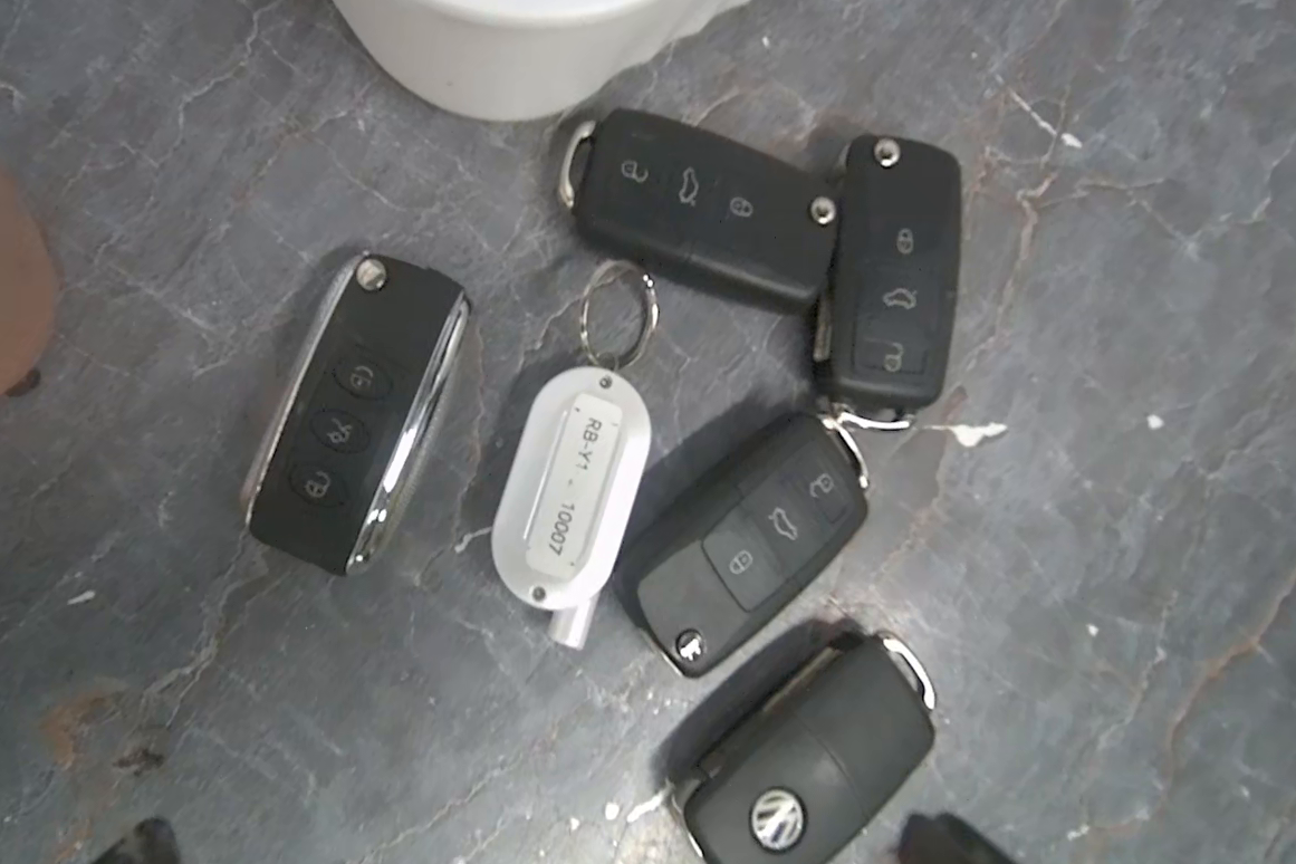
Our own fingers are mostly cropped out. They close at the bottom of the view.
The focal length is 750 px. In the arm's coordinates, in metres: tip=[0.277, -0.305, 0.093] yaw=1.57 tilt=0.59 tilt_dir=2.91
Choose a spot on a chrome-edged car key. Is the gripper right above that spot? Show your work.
Chrome-edged car key: pixel (353, 416)
Spot straight below the gripper: (488, 691)
Offset right in the image ≈ -0.031 m
Offset up in the image ≈ 0.059 m
Image right, in the arm's axes = (cos(yaw), sin(yaw)) = (cos(1.57), sin(1.57)) = (0.001, 1.000)
Image up, in the arm's axes = (-sin(yaw), cos(yaw)) = (-1.000, 0.001)
Move = offset right · image right + offset up · image up = -0.031 · (0.001, 1.000) + 0.059 · (-1.000, 0.001) = (-0.059, -0.031) m
New position = tip + move = (0.277, -0.305) + (-0.059, -0.031) = (0.218, -0.336) m
Distance to move = √((-0.059)² + (-0.031)²) = 0.067 m
Lined up (within 0.02 m)? 0.067 ≥ 0.02, so no
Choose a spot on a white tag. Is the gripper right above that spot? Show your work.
White tag: pixel (570, 467)
Spot straight below the gripper: (488, 691)
Offset right in the image ≈ 0.018 m
Offset up in the image ≈ 0.050 m
Image right, in the arm's axes = (cos(yaw), sin(yaw)) = (cos(1.57), sin(1.57)) = (0.001, 1.000)
Image up, in the arm's axes = (-sin(yaw), cos(yaw)) = (-1.000, 0.001)
Move = offset right · image right + offset up · image up = 0.018 · (0.001, 1.000) + 0.050 · (-1.000, 0.001) = (-0.050, 0.018) m
New position = tip + move = (0.277, -0.305) + (-0.050, 0.018) = (0.227, -0.287) m
Distance to move = √((-0.050)² + 0.018²) = 0.053 m
Lined up (within 0.02 m)? 0.053 ≥ 0.02, so no
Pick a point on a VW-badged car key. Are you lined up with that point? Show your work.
VW-badged car key: pixel (810, 785)
Spot straight below the gripper: (488, 691)
Offset right in the image ≈ 0.072 m
Offset up in the image ≈ -0.019 m
Image right, in the arm's axes = (cos(yaw), sin(yaw)) = (cos(1.57), sin(1.57)) = (0.001, 1.000)
Image up, in the arm's axes = (-sin(yaw), cos(yaw)) = (-1.000, 0.001)
Move = offset right · image right + offset up · image up = 0.072 · (0.001, 1.000) + (-0.019) · (-1.000, 0.001) = (0.019, 0.072) m
New position = tip + move = (0.277, -0.305) + (0.019, 0.072) = (0.296, -0.233) m
Distance to move = √(0.019² + 0.072²) = 0.074 m
Lined up (within 0.02 m)? 0.074 ≥ 0.02, so no
